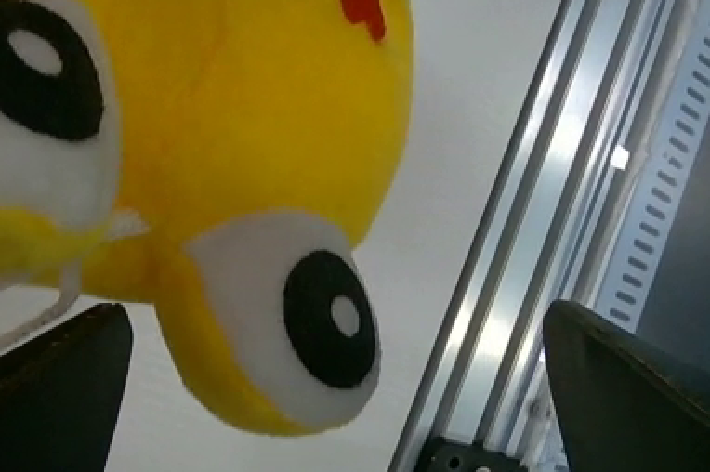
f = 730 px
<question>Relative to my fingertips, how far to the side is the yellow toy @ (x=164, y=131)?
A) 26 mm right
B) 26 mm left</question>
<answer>B)</answer>
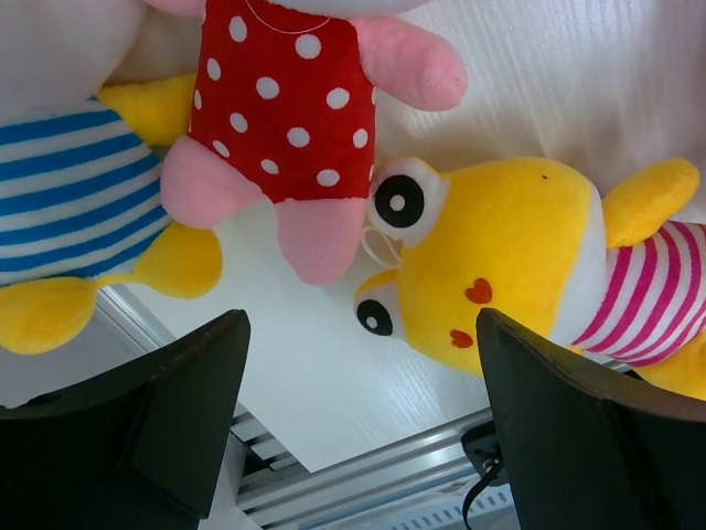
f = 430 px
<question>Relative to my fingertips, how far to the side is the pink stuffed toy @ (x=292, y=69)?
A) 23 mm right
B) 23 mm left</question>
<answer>B)</answer>
